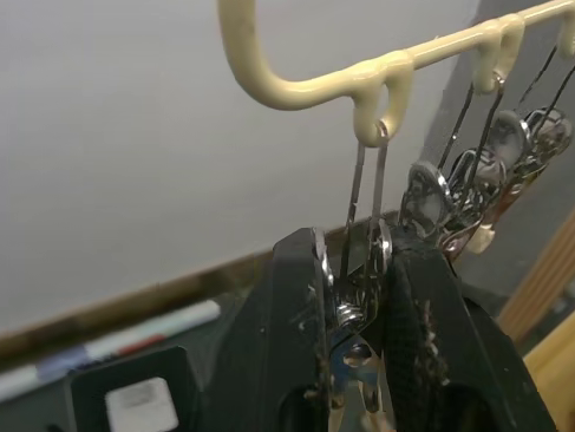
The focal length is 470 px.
Comparing how far pixel 435,340 and the outermost metal clip at 361,308 are from the camera, the farther is the outermost metal clip at 361,308.
From the look of it, pixel 569,358 is three hundred thirty-four millimetres from the camera.
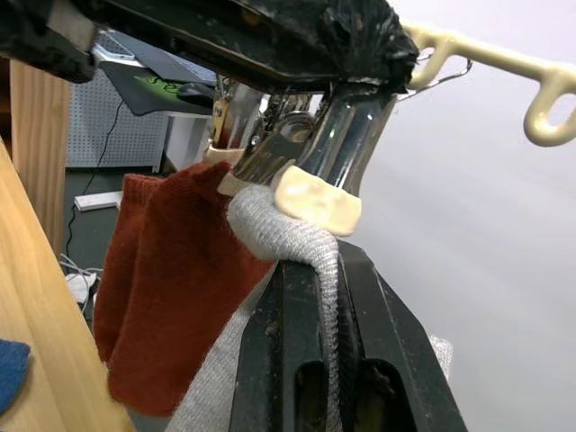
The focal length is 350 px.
From the look of it, the light grey sock at 283,238 is seventy-five millimetres from the camera.
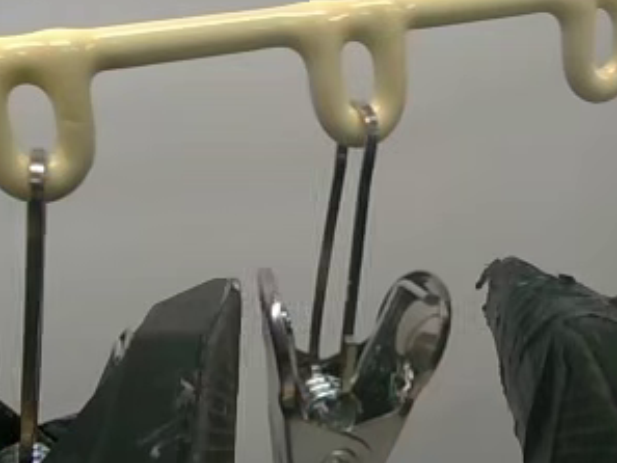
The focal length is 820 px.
From the look of it, pixel 119,424 is seventy millimetres from the camera.
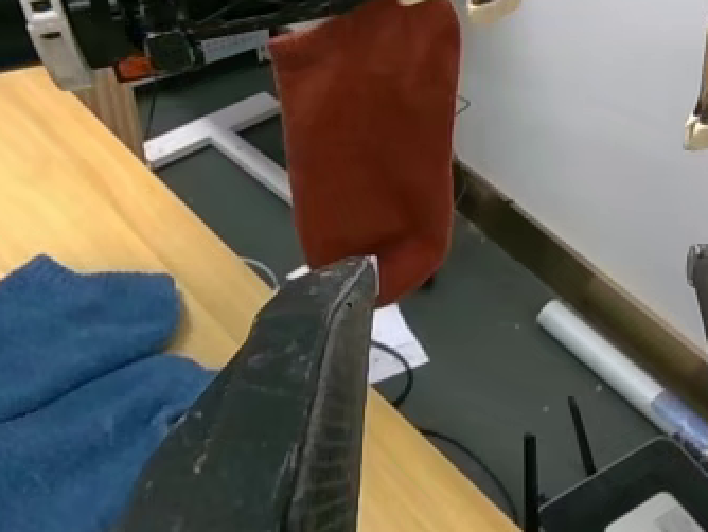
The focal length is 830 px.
From the look of it, the rust red sock at 363,140 is three hundred seventy-one millimetres from the camera.
